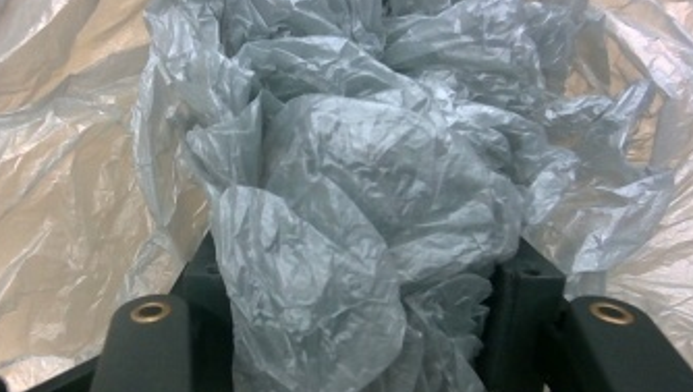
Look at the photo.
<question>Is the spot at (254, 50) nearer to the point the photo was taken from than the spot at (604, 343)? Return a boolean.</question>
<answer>false</answer>
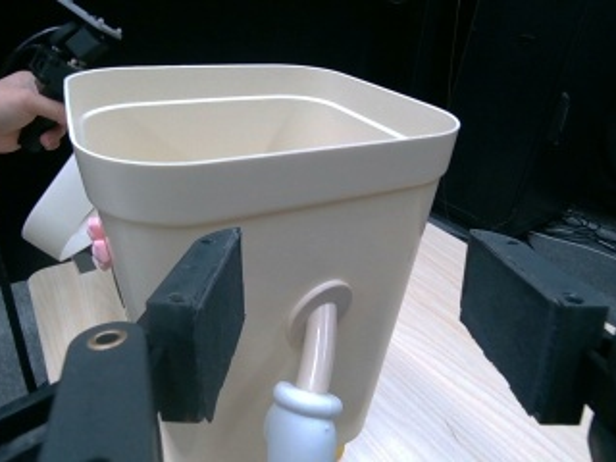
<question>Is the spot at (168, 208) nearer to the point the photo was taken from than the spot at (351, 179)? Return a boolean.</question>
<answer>true</answer>
